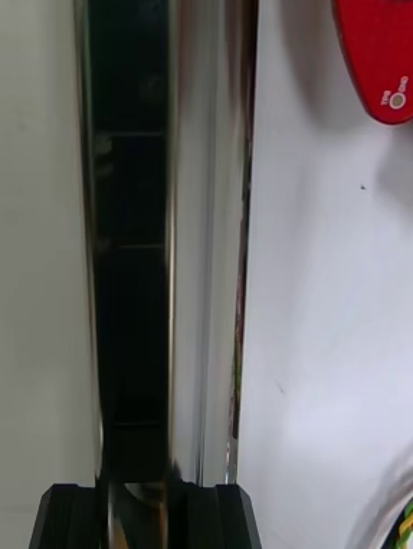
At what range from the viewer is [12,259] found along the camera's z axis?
104 mm

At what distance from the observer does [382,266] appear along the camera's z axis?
110 millimetres

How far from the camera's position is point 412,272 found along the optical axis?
0.363ft

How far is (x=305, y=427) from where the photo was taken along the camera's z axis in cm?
12.5

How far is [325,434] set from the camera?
12.6cm

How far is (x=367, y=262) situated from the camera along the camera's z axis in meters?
0.109

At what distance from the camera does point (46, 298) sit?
4.26 inches

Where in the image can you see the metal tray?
(138, 128)

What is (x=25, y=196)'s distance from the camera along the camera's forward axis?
99mm
